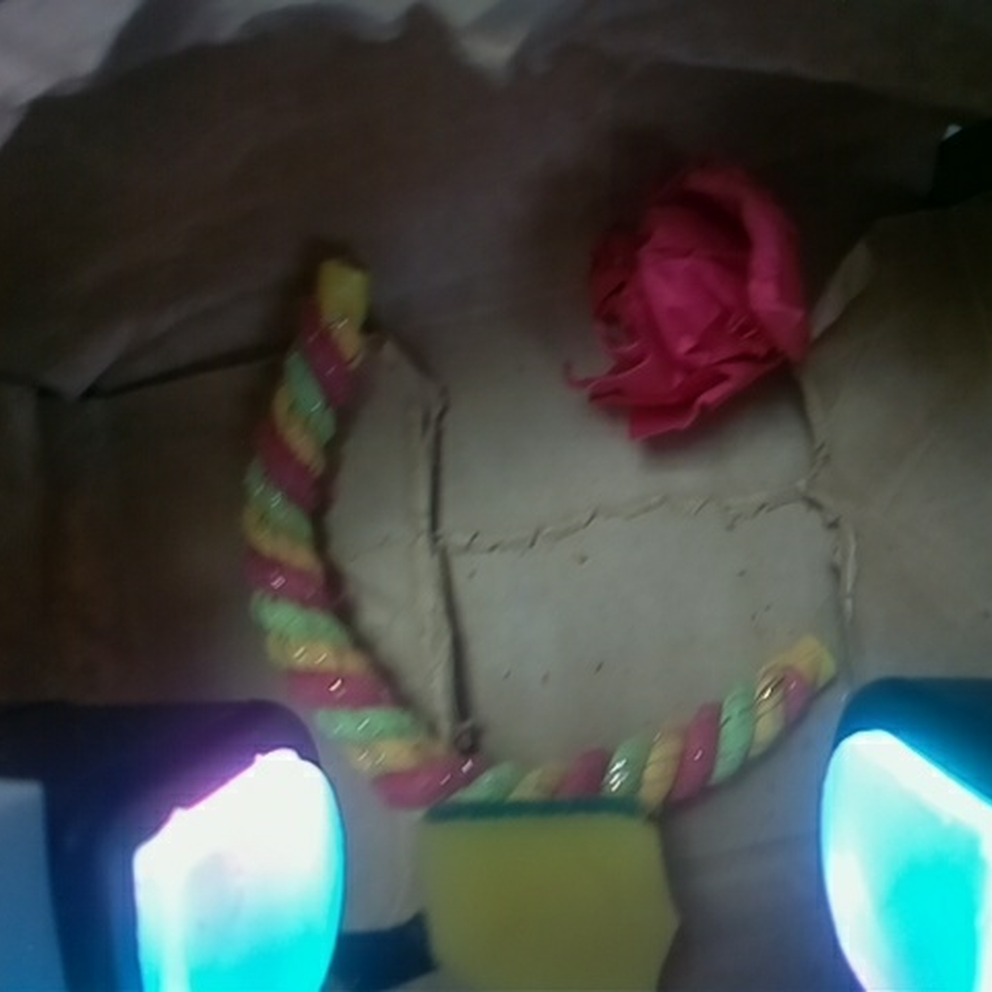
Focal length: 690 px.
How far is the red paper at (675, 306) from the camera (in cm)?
14.4
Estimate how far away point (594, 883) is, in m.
0.13
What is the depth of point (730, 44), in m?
0.12
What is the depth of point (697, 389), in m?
0.16
